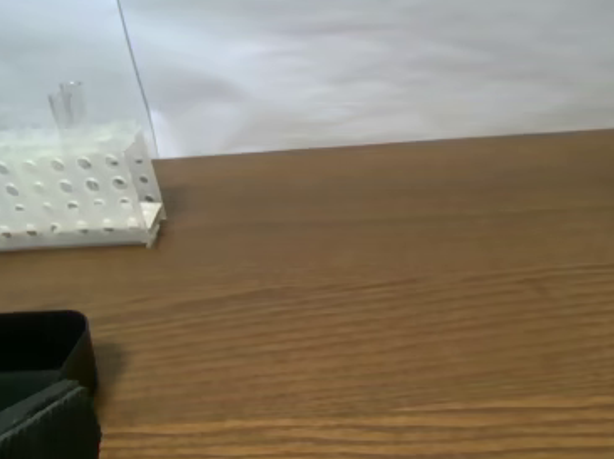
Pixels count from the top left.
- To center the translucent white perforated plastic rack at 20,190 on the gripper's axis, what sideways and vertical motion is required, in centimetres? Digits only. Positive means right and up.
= [-28.2, -9.5]
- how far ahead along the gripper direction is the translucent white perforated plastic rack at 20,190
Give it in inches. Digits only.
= 13.2
